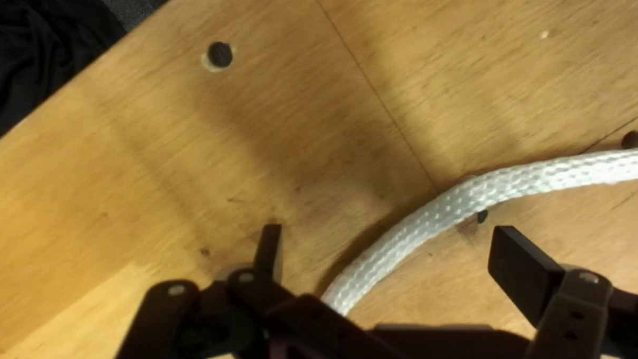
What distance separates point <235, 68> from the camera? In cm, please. 14.5 cm.
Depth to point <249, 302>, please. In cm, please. 10.3 cm.
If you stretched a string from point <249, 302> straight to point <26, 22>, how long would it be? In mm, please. 1157 mm.
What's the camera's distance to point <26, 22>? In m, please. 0.937 m.
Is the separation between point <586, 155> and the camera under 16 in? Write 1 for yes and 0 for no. 1
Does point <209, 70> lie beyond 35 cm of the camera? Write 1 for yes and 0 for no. 0
